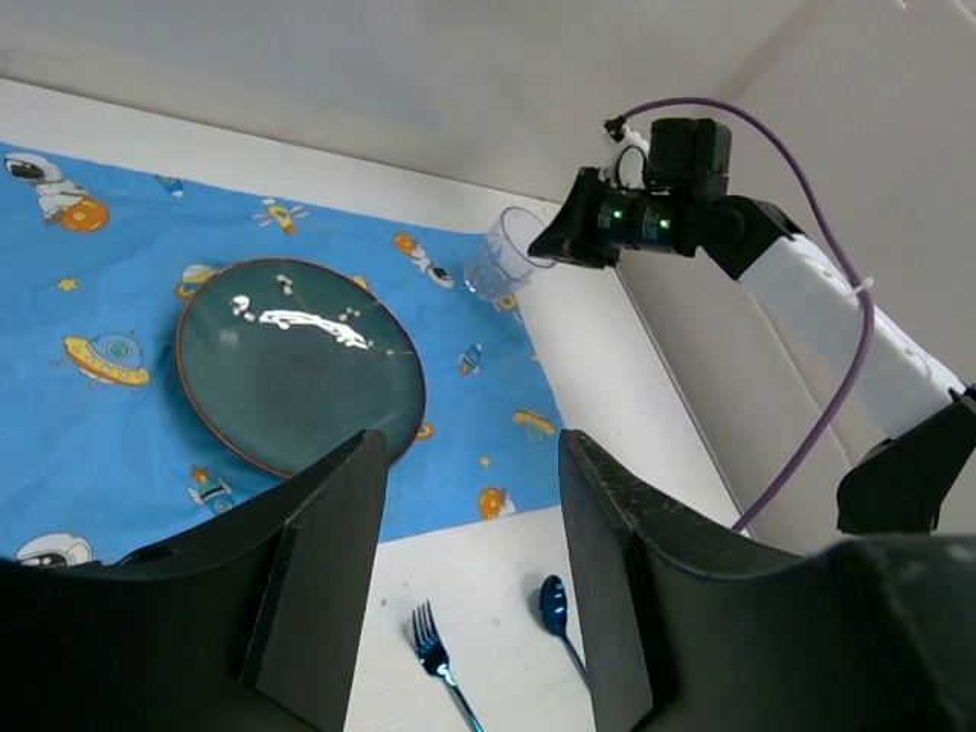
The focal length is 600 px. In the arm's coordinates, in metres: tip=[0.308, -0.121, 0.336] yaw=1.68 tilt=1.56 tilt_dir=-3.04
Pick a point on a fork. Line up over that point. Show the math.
Fork: at (429, 644)
Where the gripper would land: (175, 676)
Gap right in the picture ≈ 0.176 m
Gap up in the picture ≈ 0.044 m
Picture right, in the arm's axes = (cos(yaw), sin(yaw)) = (cos(1.68), sin(1.68)) = (-0.109, 0.994)
Picture up, in the arm's axes = (-sin(yaw), cos(yaw)) = (-0.994, -0.109)
Move = gap right * picture right + gap up * picture up = 0.176 * (-0.109, 0.994) + 0.044 * (-0.994, -0.109) = (-0.063, 0.170) m
New position = tip + move = (0.308, -0.121) + (-0.063, 0.170) = (0.245, 0.049) m
Length of the move = sqrt((-0.063)^2 + 0.170^2) = 0.181 m
Lined up to begin with (within 0.02 m)? 0.181 >= 0.02, so no
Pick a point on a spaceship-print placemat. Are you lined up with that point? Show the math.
Spaceship-print placemat: at (113, 464)
Where the gripper would land: (175, 676)
Gap right in the picture ≈ -0.077 m
Gap up in the picture ≈ 0.119 m
Picture right, in the arm's axes = (cos(yaw), sin(yaw)) = (cos(1.68), sin(1.68)) = (-0.109, 0.994)
Picture up, in the arm's axes = (-sin(yaw), cos(yaw)) = (-0.994, -0.109)
Move = gap right * picture right + gap up * picture up = -0.077 * (-0.109, 0.994) + 0.119 * (-0.994, -0.109) = (-0.110, -0.090) m
New position = tip + move = (0.308, -0.121) + (-0.110, -0.090) = (0.198, -0.211) m
Length of the move = sqrt((-0.110)^2 + (-0.090)^2) = 0.142 m
Lined up (within 0.02 m)? 0.142 >= 0.02, so no
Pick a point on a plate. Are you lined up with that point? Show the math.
Plate: at (296, 362)
Where the gripper would land: (175, 676)
Gap right in the picture ≈ 0.020 m
Gap up in the picture ≈ 0.247 m
Picture right, in the arm's axes = (cos(yaw), sin(yaw)) = (cos(1.68), sin(1.68)) = (-0.109, 0.994)
Picture up, in the arm's axes = (-sin(yaw), cos(yaw)) = (-0.994, -0.109)
Move = gap right * picture right + gap up * picture up = 0.020 * (-0.109, 0.994) + 0.247 * (-0.994, -0.109) = (-0.248, -0.007) m
New position = tip + move = (0.308, -0.121) + (-0.248, -0.007) = (0.060, -0.128) m
Length of the move = sqrt((-0.248)^2 + (-0.007)^2) = 0.248 m
Lined up (within 0.02 m)? 0.248 >= 0.02, so no
